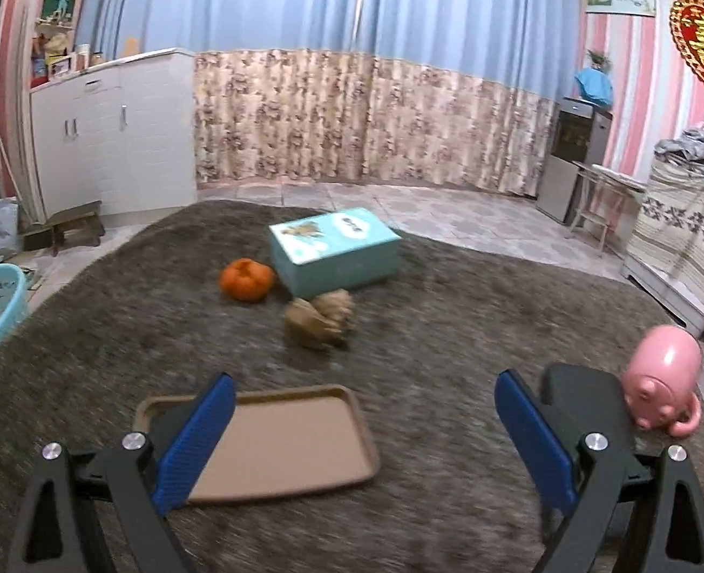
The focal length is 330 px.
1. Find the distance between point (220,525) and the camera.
13.4 centimetres
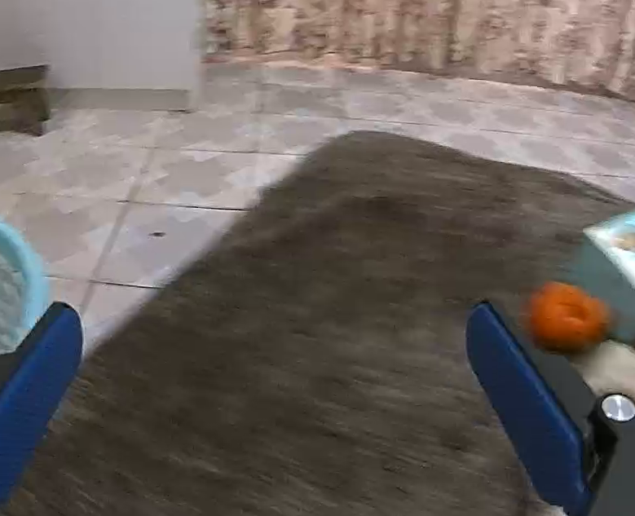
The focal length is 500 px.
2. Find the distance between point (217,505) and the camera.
19.9 centimetres
